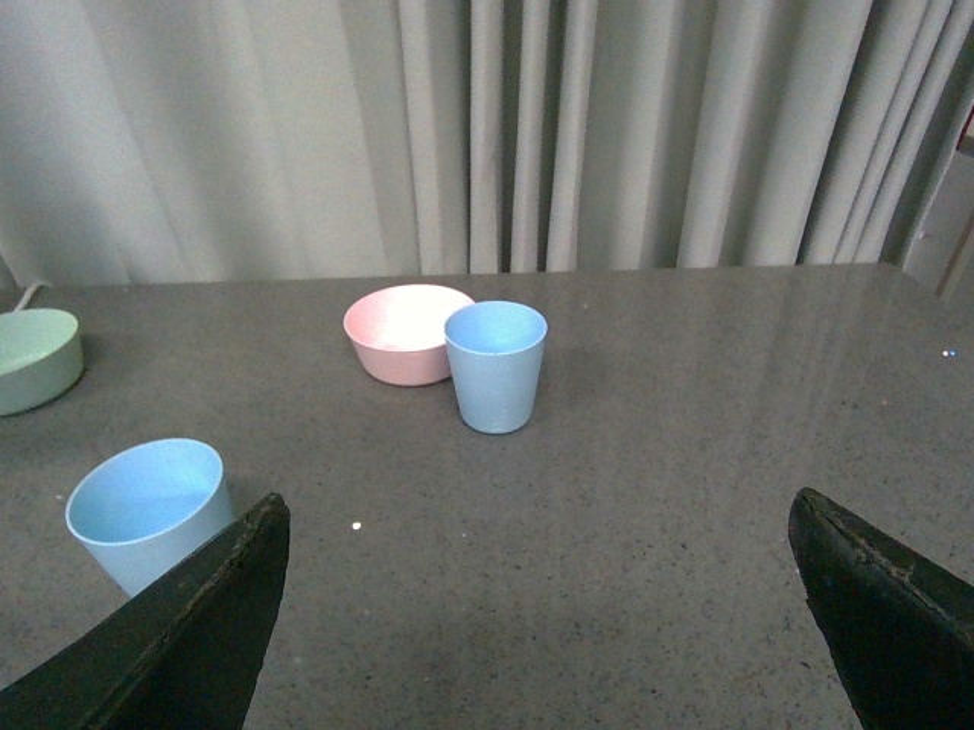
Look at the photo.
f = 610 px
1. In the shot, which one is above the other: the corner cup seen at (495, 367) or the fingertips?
the corner cup seen at (495, 367)
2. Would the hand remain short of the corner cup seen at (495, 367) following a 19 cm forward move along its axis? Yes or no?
yes
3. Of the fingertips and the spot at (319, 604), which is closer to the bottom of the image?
the spot at (319, 604)
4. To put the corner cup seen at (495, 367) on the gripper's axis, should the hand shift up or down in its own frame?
down
